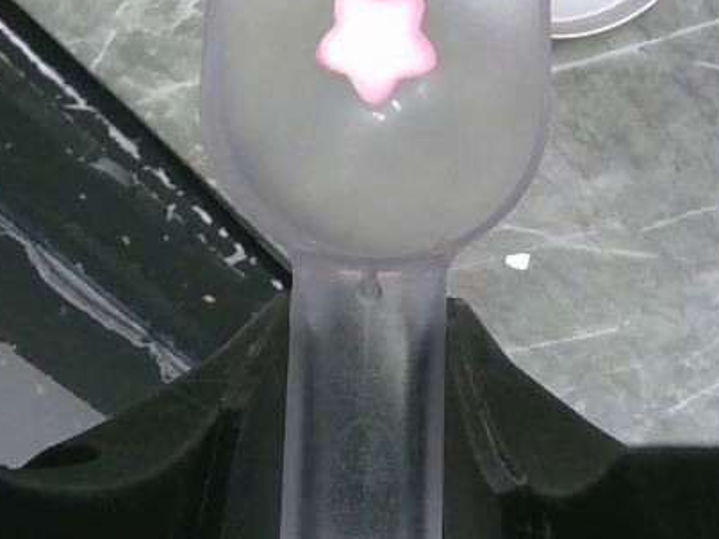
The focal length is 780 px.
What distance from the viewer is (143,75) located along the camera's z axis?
10.74 inches

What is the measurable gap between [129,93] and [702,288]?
240 millimetres

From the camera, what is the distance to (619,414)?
0.365 metres

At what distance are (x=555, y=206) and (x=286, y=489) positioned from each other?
207mm

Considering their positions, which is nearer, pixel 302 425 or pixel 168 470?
pixel 168 470

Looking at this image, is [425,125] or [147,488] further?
[425,125]

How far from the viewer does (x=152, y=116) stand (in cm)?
28.2

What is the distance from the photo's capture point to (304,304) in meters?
0.126

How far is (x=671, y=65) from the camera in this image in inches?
10.27

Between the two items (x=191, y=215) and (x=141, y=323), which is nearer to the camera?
(x=191, y=215)

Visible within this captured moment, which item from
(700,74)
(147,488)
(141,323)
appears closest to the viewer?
(147,488)

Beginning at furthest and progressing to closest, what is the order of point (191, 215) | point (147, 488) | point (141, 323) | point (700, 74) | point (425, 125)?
point (141, 323) → point (191, 215) → point (700, 74) → point (425, 125) → point (147, 488)

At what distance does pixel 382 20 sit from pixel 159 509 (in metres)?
0.083

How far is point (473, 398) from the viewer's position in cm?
9.1

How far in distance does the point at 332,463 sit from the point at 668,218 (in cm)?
21.9

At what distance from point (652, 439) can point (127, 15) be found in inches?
11.79

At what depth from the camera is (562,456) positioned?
73 mm

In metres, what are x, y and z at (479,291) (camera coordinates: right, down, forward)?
(0.050, 0.009, 0.324)

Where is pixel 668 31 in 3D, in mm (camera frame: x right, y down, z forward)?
(105, -81, 253)

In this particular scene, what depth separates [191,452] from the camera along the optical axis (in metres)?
0.075

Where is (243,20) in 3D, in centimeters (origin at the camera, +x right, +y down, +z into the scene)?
(-1.9, -4.0, 12.3)

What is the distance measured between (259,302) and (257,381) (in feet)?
0.765

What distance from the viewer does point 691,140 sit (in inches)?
10.93
